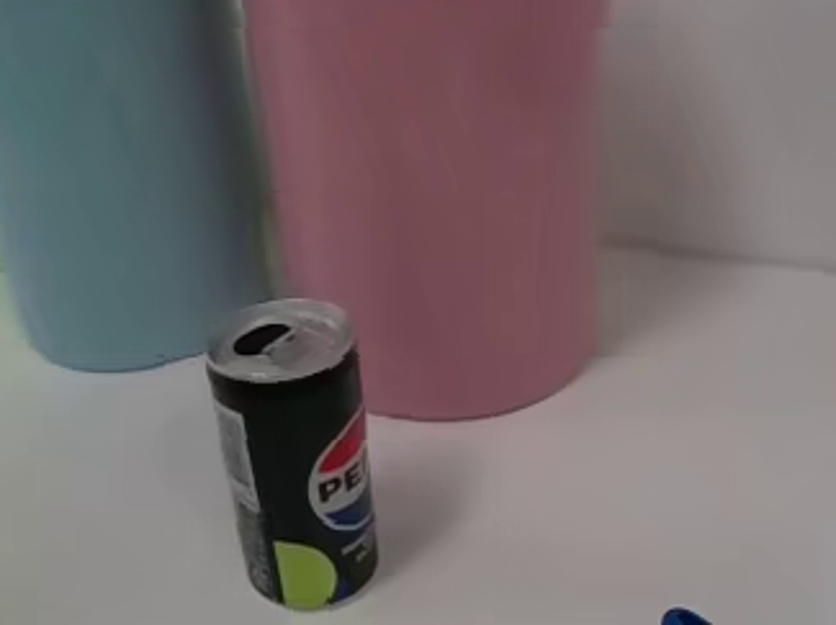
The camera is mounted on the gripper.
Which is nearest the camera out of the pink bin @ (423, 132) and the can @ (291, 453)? the can
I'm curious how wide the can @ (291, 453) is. 50 mm
